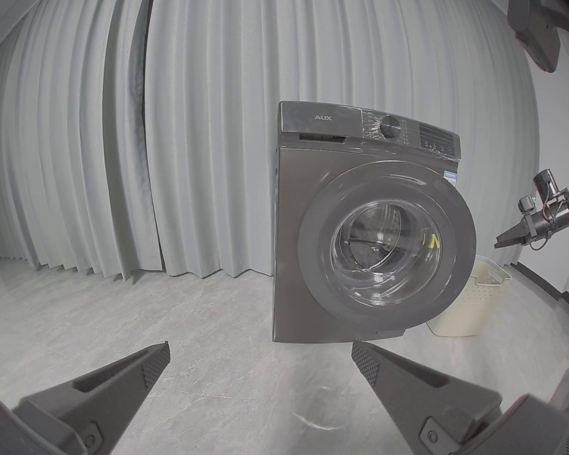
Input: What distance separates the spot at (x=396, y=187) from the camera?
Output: Around 0.544 metres.
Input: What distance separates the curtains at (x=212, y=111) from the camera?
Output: Around 0.894 metres.
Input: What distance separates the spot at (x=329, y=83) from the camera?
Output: Around 0.920 metres.
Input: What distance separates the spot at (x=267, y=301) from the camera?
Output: Around 0.987 metres.
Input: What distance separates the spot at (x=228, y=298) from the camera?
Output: Around 0.981 metres.
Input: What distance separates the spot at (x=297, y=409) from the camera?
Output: Around 0.457 metres.
